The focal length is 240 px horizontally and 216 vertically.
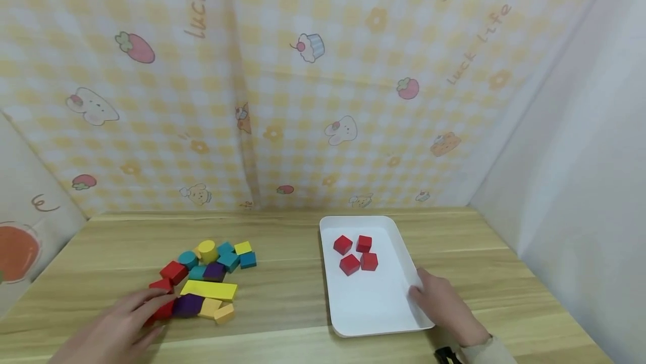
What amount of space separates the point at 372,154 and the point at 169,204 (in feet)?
1.63

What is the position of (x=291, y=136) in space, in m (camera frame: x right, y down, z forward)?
(-0.066, -0.094, 0.444)

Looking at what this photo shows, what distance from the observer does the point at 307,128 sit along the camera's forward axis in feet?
1.45

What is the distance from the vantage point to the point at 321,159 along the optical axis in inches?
19.83

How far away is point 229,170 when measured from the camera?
0.50m

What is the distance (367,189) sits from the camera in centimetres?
60.4

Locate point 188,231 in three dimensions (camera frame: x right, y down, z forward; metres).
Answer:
(-0.308, 0.123, 0.524)

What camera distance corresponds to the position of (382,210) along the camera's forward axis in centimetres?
68.0

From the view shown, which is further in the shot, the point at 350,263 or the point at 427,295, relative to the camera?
the point at 350,263

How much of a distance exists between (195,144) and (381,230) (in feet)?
1.46

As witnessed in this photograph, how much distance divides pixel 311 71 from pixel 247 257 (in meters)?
0.41

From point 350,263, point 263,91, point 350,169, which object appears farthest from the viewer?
point 350,169

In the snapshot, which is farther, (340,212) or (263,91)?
(340,212)

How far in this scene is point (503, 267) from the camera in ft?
1.80

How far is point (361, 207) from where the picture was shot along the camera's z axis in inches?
25.74

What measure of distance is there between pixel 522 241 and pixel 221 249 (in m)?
0.70

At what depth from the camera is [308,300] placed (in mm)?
436

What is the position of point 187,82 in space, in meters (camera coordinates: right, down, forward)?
(-0.215, -0.169, 0.364)

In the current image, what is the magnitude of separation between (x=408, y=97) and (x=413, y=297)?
418 millimetres

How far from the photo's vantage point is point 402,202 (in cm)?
67.0

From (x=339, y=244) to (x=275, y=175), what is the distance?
0.722ft

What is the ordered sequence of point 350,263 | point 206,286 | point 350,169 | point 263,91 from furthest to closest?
point 350,169, point 350,263, point 206,286, point 263,91

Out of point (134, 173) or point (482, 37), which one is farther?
point (134, 173)
